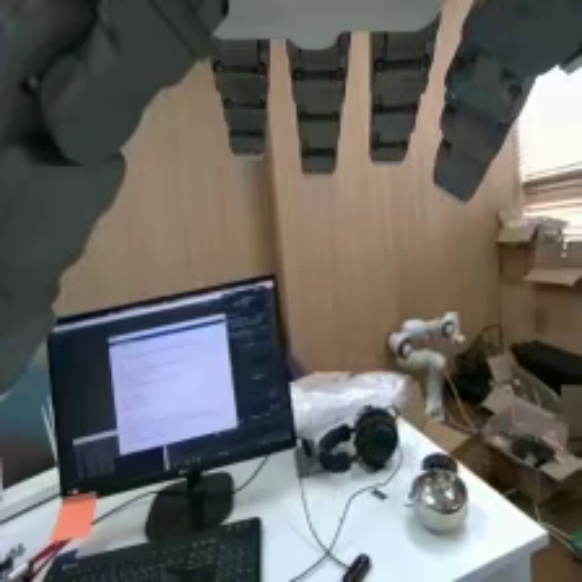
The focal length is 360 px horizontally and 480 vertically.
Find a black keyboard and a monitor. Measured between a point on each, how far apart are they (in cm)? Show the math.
Black keyboard: at (232, 552), depth ≈ 70.7 cm
Monitor: at (190, 385), depth ≈ 84.9 cm
Offset across the image ≈ 25.4 cm
Depth offset = 84.9 - 70.7 = 14.2 cm
Distance = √(offset across the image² + depth offset²) = √(25.4² + 14.2²) = 29.1 cm
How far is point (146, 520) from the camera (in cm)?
84.3
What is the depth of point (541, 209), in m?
3.06
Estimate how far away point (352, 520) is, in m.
0.76
